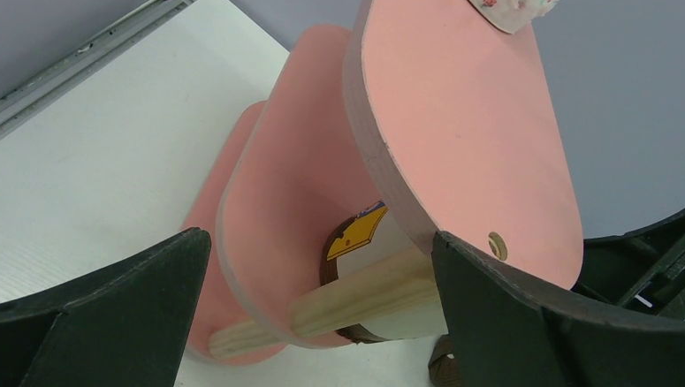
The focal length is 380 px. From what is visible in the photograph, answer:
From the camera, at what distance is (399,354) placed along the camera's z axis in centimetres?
57.0

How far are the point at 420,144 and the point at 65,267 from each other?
38.1 centimetres

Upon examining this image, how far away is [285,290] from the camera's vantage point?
0.938 feet

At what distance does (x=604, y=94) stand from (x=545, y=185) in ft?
1.69

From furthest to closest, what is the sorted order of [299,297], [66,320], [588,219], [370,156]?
[588,219] → [299,297] → [370,156] → [66,320]

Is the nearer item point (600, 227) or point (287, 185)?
point (287, 185)

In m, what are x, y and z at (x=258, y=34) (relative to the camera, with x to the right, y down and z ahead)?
(-0.152, -0.286, 0.685)

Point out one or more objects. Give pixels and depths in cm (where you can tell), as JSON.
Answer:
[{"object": "roll", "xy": [384, 251]}, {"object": "shelf", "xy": [463, 110], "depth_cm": 20.7}]

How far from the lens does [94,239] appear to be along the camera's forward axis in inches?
15.48

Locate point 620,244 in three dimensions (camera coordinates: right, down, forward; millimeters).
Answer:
(164, 30, 229)

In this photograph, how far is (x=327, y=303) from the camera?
24.0cm

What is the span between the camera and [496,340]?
0.303 ft

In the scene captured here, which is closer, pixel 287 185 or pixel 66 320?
pixel 66 320

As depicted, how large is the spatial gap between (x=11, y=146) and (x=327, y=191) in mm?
336

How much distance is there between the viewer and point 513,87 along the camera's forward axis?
0.27 metres

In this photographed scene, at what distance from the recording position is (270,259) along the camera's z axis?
0.29 meters

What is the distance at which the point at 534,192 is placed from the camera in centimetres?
21.6

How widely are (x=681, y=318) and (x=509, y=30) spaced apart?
229mm
